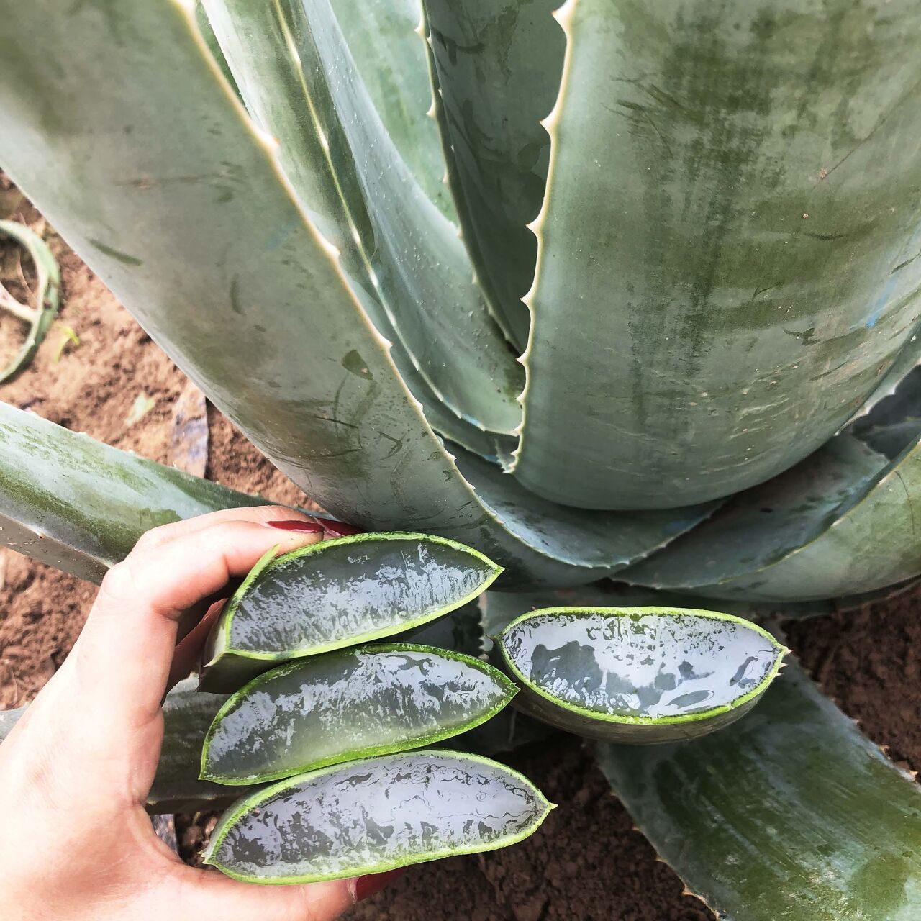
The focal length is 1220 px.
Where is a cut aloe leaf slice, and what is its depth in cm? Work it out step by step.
Location: (375, 817)
Edges: (207, 847), (539, 792)
Size in the image = √((539 − 207)² + (847 − 792)²) = 337 px
Actual size ≈ 8.8 cm
Distance = focal length × actual size ÷ size in the image = 1220 × 8.8 ÷ 337 = 31.9 cm
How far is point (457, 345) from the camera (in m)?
0.438
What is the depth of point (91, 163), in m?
0.256
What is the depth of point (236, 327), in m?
0.290
